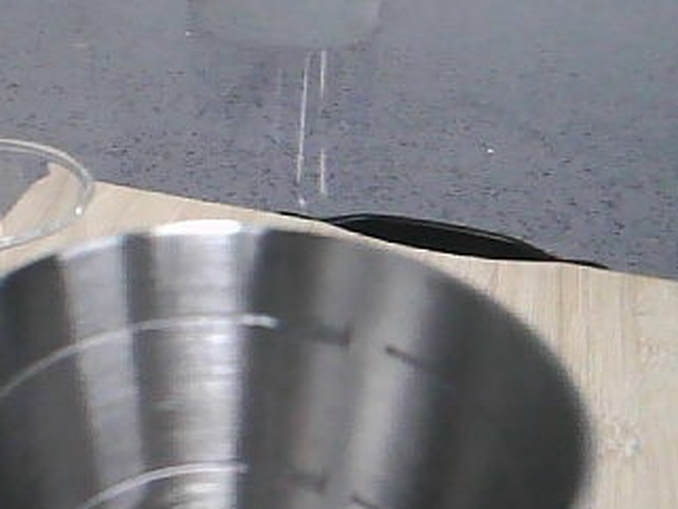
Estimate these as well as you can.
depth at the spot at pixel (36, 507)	11.5 centimeters
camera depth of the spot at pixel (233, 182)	41.4 centimeters
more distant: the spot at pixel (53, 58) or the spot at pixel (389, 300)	The spot at pixel (53, 58)
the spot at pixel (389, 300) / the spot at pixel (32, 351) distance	4.0 centimeters
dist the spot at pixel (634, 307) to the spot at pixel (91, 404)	23.5 centimeters
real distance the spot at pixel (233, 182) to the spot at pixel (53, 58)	15.9 centimeters
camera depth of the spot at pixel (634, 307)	32.4 centimeters
